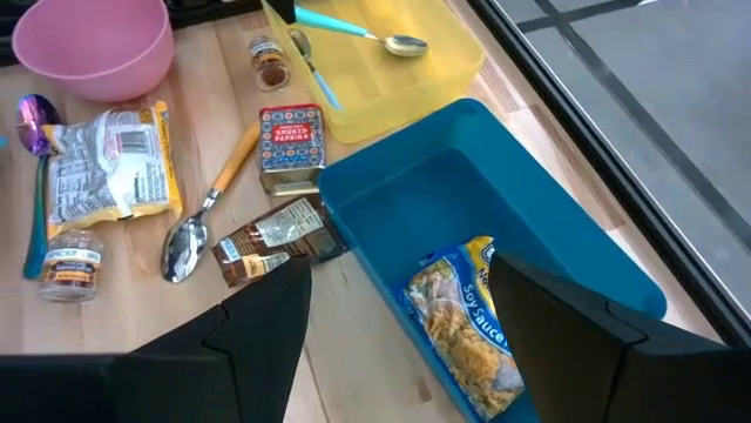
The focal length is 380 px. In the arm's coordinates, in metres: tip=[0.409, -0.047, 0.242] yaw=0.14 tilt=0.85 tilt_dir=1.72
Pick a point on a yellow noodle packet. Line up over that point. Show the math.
Yellow noodle packet: at (110, 176)
Where the gripper would land: (390, 368)
Gap right in the picture ≈ -0.256 m
Gap up in the picture ≈ 0.156 m
Picture right, in the arm's axes = (cos(yaw), sin(yaw)) = (cos(0.14), sin(0.14)) = (0.990, 0.140)
Picture up, in the arm's axes = (-sin(yaw), cos(yaw)) = (-0.140, 0.990)
Move = gap right × picture right + gap up × picture up = -0.256 × (0.990, 0.140) + 0.156 × (-0.140, 0.990) = (-0.275, 0.119) m
New position = tip + move = (0.409, -0.047) + (-0.275, 0.119) = (0.134, 0.072) m
Length of the move = √((-0.275)² + 0.119²) = 0.300 m
Lined up before the move (within 0.02 m)? 0.300 ≥ 0.02, so no
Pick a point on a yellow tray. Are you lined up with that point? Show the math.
Yellow tray: at (394, 95)
Where the gripper would land: (390, 368)
Gap right in the picture ≈ 0.008 m
Gap up in the picture ≈ 0.257 m
Picture right, in the arm's axes = (cos(yaw), sin(yaw)) = (cos(0.14), sin(0.14)) = (0.990, 0.140)
Picture up, in the arm's axes = (-sin(yaw), cos(yaw)) = (-0.140, 0.990)
Move = gap right × picture right + gap up × picture up = 0.008 × (0.990, 0.140) + 0.257 × (-0.140, 0.990) = (-0.028, 0.256) m
New position = tip + move = (0.409, -0.047) + (-0.028, 0.256) = (0.381, 0.209) m
Length of the move = √((-0.028)² + 0.256²) = 0.258 m
Lined up (within 0.02 m)? 0.258 ≥ 0.02, so no
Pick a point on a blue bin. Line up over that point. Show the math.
Blue bin: at (447, 183)
Where the gripper would land: (390, 368)
Gap right in the picture ≈ 0.065 m
Gap up in the picture ≈ 0.184 m
Picture right, in the arm's axes = (cos(yaw), sin(yaw)) = (cos(0.14), sin(0.14)) = (0.990, 0.140)
Picture up, in the arm's axes = (-sin(yaw), cos(yaw)) = (-0.140, 0.990)
Move = gap right × picture right + gap up × picture up = 0.065 × (0.990, 0.140) + 0.184 × (-0.140, 0.990) = (0.039, 0.191) m
New position = tip + move = (0.409, -0.047) + (0.039, 0.191) = (0.448, 0.144) m
Length of the move = √(0.039² + 0.191²) = 0.195 m
Lined up before the move (within 0.02 m)? 0.195 ≥ 0.02, so no
